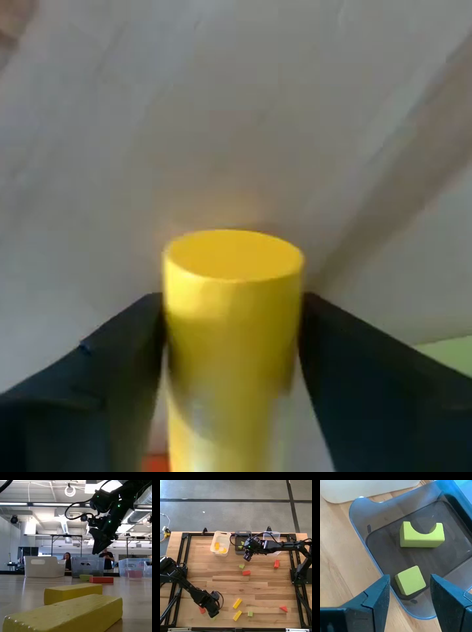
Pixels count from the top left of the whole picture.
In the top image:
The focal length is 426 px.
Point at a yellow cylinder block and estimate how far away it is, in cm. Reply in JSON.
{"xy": [229, 323], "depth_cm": 8.3}
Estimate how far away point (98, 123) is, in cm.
9.4
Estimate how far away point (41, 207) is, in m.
0.10
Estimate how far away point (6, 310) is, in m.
0.11
